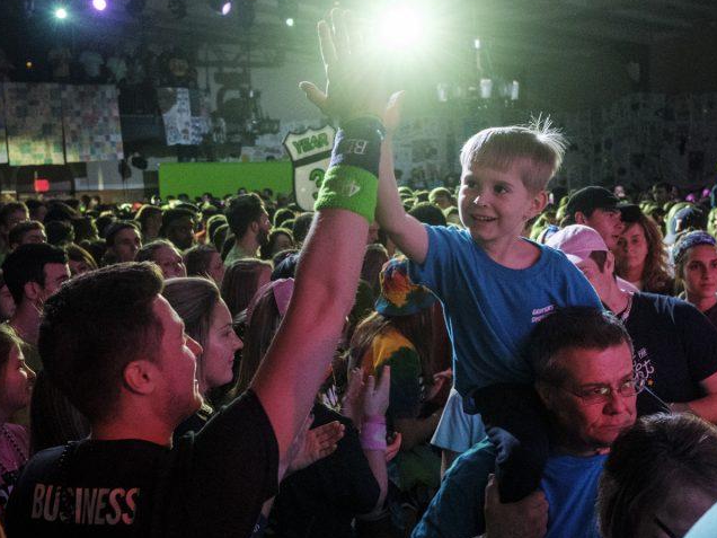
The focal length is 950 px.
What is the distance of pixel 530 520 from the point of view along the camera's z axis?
6.54 feet

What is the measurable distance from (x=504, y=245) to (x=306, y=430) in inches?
30.9

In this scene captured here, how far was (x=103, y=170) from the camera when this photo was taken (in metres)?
27.7

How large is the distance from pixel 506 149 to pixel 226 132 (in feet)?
86.3

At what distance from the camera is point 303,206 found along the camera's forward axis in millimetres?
7300

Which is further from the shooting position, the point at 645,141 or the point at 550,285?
the point at 645,141

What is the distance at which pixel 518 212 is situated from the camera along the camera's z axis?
278cm

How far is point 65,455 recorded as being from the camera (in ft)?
5.38

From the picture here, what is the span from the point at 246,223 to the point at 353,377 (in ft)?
11.8

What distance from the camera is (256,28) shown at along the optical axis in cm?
2902

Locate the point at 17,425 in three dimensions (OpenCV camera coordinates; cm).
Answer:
(-106, 49, 291)

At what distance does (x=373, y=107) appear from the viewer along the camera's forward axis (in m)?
1.57

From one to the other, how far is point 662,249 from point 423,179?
24.6 meters

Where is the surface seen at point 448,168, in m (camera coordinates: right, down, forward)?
(2.88, -3.22, 30.69)

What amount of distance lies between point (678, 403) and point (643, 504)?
1.81 meters

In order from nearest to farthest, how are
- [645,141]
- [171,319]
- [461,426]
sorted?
[171,319] < [461,426] < [645,141]

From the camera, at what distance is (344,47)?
160cm

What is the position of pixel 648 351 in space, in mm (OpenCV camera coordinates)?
(1030, 293, 3356)

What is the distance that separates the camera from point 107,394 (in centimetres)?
163

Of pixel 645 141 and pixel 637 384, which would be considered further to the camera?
pixel 645 141

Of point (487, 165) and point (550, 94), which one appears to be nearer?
point (487, 165)

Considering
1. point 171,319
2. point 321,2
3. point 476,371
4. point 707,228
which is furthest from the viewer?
point 321,2

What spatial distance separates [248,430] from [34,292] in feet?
11.2
